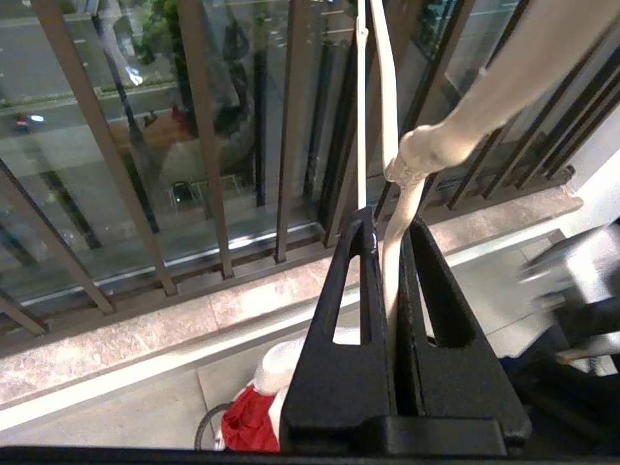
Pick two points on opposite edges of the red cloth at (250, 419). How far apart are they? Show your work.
Physical size ~ 9.4 cm
Opposite edges: (222, 422), (269, 418)
Apparent size = sqrt((269 - 222)**2 + (422 - 418)**2) = 47 px
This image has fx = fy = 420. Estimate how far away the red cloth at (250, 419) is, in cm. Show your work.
Depth = focal length * physical size / apparent size = 420 * 9.4 / 47 = 84.0 cm
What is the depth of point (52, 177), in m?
0.614
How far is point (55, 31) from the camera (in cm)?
44.2
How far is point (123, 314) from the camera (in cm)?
92.5
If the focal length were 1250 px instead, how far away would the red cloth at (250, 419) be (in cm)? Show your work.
Depth = focal length * physical size / apparent size = 1250 * 9.4 / 47 = 250.0 cm
